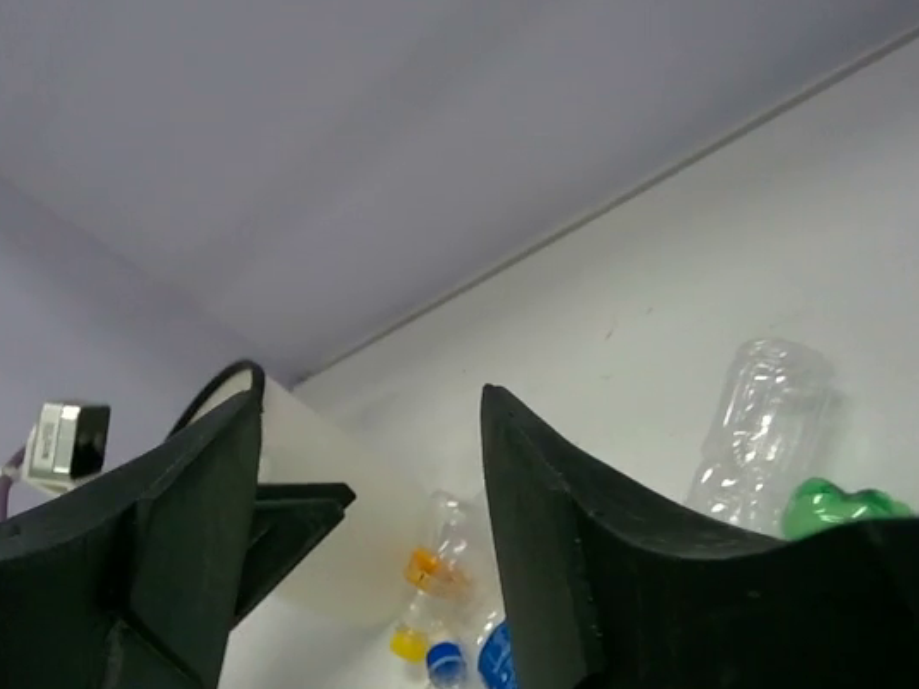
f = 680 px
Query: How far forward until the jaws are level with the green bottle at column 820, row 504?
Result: 0.073m
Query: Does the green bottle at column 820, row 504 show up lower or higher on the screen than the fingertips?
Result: lower
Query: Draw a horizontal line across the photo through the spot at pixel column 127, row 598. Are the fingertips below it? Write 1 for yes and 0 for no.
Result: 0
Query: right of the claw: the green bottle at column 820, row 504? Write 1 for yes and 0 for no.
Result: 1
